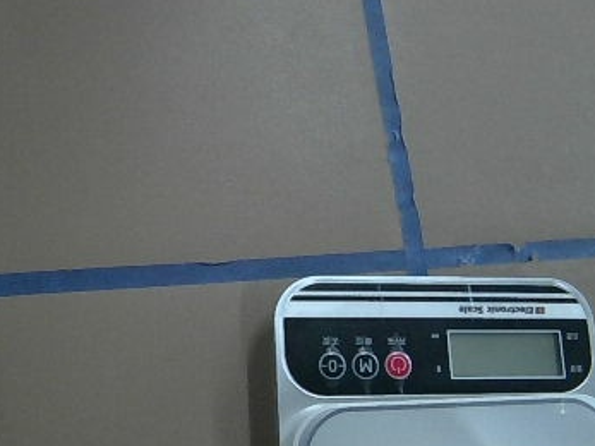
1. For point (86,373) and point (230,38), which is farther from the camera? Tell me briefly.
That would be point (230,38).
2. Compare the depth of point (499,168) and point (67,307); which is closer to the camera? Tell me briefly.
Going with point (67,307).
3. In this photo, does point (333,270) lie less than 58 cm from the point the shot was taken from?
yes
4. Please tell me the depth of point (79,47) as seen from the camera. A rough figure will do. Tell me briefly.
It's about 37 cm away.
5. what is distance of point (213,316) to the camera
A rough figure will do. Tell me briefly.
The depth is 35 cm.
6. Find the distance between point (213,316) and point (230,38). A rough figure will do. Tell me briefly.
About 14 cm, straight-line.
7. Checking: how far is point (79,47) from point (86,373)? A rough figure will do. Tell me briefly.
My estimate is 15 cm.
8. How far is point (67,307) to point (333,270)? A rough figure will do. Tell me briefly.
12 cm
